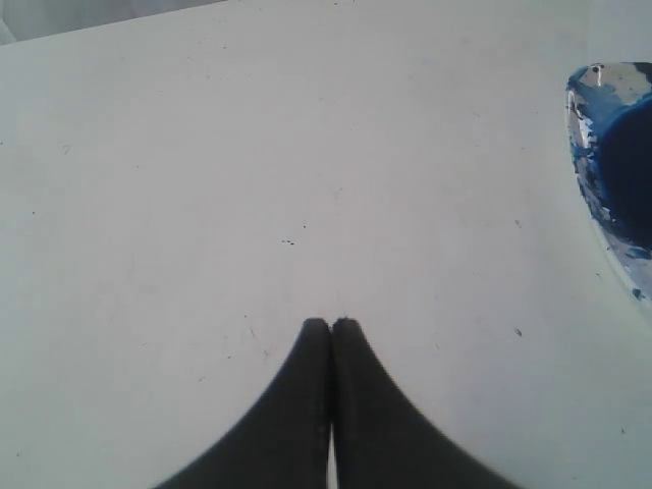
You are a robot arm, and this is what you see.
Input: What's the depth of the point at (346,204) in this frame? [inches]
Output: The point at (346,204) is at a depth of 13.1 in.
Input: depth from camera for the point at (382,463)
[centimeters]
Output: The camera is separated from the point at (382,463) by 6.4 cm.
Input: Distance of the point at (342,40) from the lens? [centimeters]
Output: Relative to the camera, the point at (342,40) sits at a depth of 51.5 cm.
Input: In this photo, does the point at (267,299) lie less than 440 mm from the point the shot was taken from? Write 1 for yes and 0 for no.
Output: 1
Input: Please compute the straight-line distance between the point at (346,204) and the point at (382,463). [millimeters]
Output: The distance of the point at (346,204) from the point at (382,463) is about 271 mm.
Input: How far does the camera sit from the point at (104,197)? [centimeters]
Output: Relative to the camera, the point at (104,197) sits at a depth of 38.7 cm.
